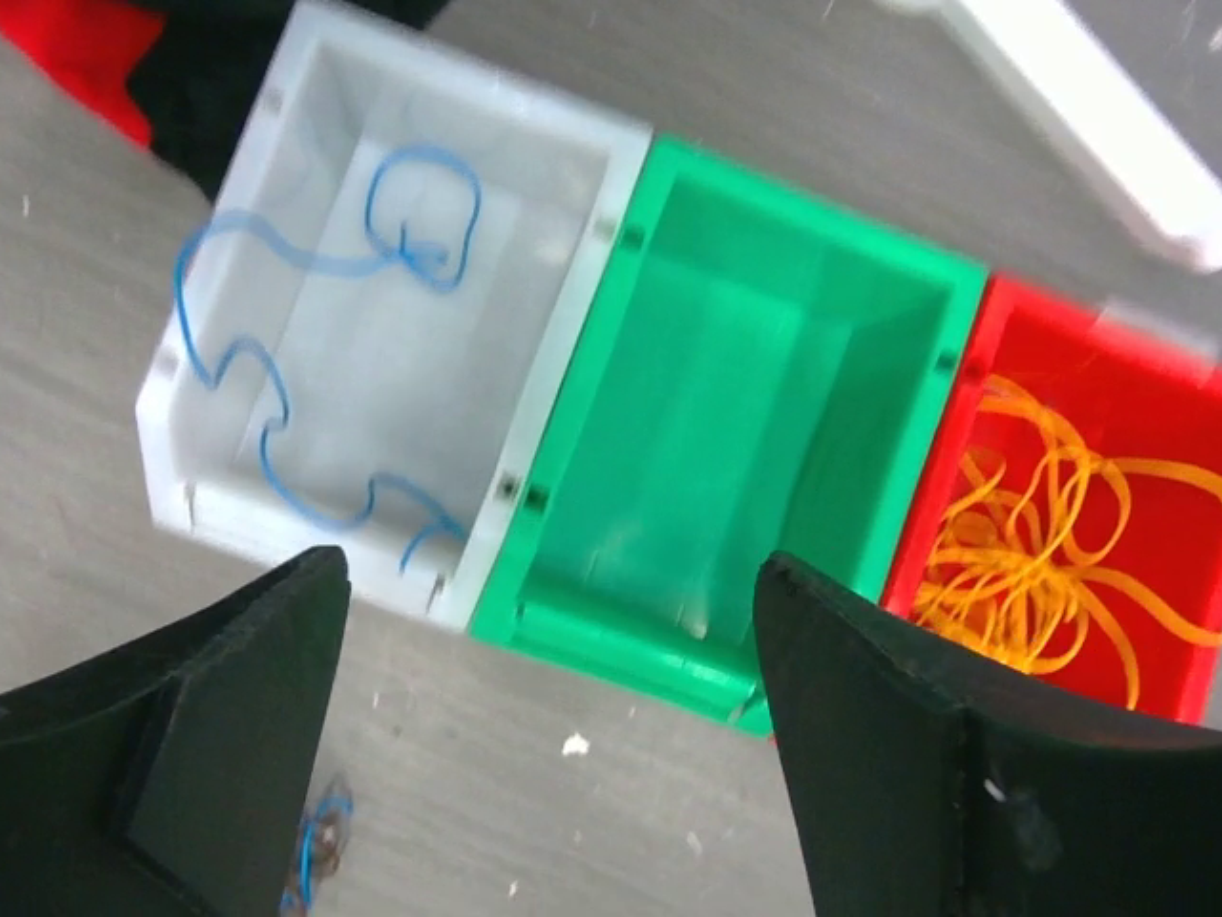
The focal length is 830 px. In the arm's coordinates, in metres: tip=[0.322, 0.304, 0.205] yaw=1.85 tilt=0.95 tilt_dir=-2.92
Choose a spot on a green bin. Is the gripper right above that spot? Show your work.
Green bin: at (770, 344)
Where the gripper would land: (523, 552)
Offset right in the image ≈ 0.105 m
Offset up in the image ≈ 0.084 m
Image right, in the arm's axes = (cos(yaw), sin(yaw)) = (cos(1.85), sin(1.85)) = (-0.276, 0.961)
Image up, in the arm's axes = (-sin(yaw), cos(yaw)) = (-0.961, -0.276)
Move = offset right × image right + offset up × image up = 0.105 × (-0.276, 0.961) + 0.084 × (-0.961, -0.276) = (-0.110, 0.078) m
Goal = tip + move = (0.322, 0.304) + (-0.110, 0.078) = (0.212, 0.382) m
Distance to move = √((-0.110)² + 0.078²) = 0.135 m
Lined up (within 0.02 m)? 0.135 ≥ 0.02, so no
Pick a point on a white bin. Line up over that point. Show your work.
White bin: at (421, 371)
Where the gripper would land: (523, 552)
Offset right in the image ≈ -0.040 m
Offset up in the image ≈ 0.072 m
Image right, in the arm's axes = (cos(yaw), sin(yaw)) = (cos(1.85), sin(1.85)) = (-0.276, 0.961)
Image up, in the arm's axes = (-sin(yaw), cos(yaw)) = (-0.961, -0.276)
Move = offset right × image right + offset up × image up = -0.040 × (-0.276, 0.961) + 0.072 × (-0.961, -0.276) = (-0.058, -0.058) m
Goal = tip + move = (0.322, 0.304) + (-0.058, -0.058) = (0.264, 0.246) m
Distance to move = √((-0.058)² + (-0.058)²) = 0.082 m
Lined up already (within 0.02 m)? 0.082 ≥ 0.02, so no
